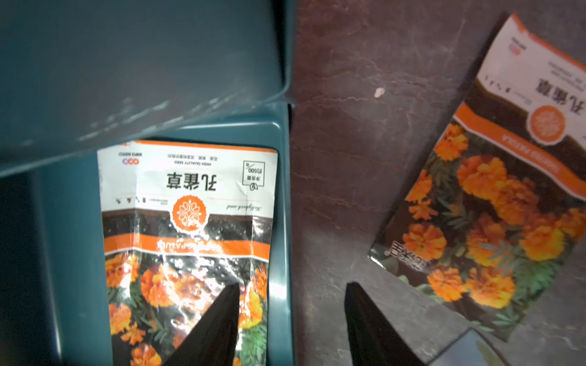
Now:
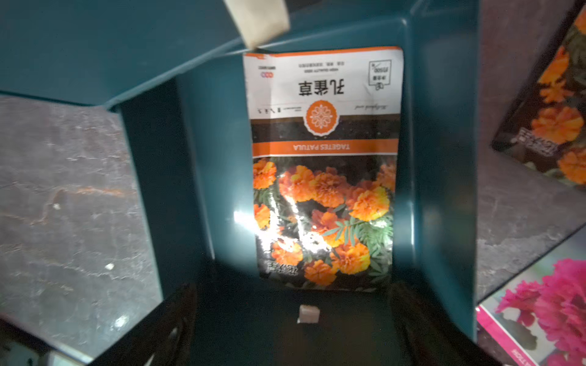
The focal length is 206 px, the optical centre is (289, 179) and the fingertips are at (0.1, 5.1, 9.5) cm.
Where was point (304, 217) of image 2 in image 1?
[166, 324]
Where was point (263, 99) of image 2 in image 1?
[124, 188]
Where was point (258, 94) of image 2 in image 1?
[118, 182]
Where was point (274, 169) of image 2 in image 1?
[137, 265]
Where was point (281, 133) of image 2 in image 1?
[145, 226]
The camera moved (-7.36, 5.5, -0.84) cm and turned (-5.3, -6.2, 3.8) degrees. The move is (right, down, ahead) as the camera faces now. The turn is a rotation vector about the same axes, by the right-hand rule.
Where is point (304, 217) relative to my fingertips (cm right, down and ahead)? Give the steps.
Same point in image 1: (166, 324)
Lens distortion: small
With the camera's turn undone = (166, 324) rotated by (5.3, 6.2, -3.8) degrees = (208, 297)
Parallax in x = 208 − 304 = -96 px
Pixels from centre = 208 − 289 = -81 px
Depth = (focal length × move right − pixels from centre × move ahead) ÷ parallax = (206 × (-7.36) − (-81) × (-0.84)) ÷ (-96) = (-1516.16 − 68.04) ÷ (-96) = -1584.2 ÷ (-96) = 16.5 cm
Right of the camera ≈ 1.2 cm
Down from the camera ≈ 2.8 cm
Offset = (right, down, depth) − fingertips = (1.2, 2.8, 16.5) − (0.1, 5.1, 9.5) = (1.1, -2.3, 7.0) cm
Between the fingers? no
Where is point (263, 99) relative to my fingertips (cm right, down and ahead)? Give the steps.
Same point in image 1: (124, 188)
Lens distortion: small
With the camera's turn undone = (124, 188) rotated by (5.3, 6.2, -3.8) degrees = (158, 178)
Parallax in x = 158 − 263 = -105 px
Pixels from centre = 158 − 289 = -131 px
Depth = (focal length × move right − pixels from centre × move ahead) ÷ parallax = (206 × (-7.36) − (-131) × (-0.84)) ÷ (-105) = (-1516.16 − 110.04) ÷ (-105) = -1626.2 ÷ (-105) = 15.5 cm
Right of the camera ≈ -1.9 cm
Down from the camera ≈ -5.6 cm
Offset = (right, down, depth) − fingertips = (-1.9, -5.6, 15.5) − (0.1, 5.1, 9.5) = (-2.0, -10.7, 6.0) cm
Between the fingers? no
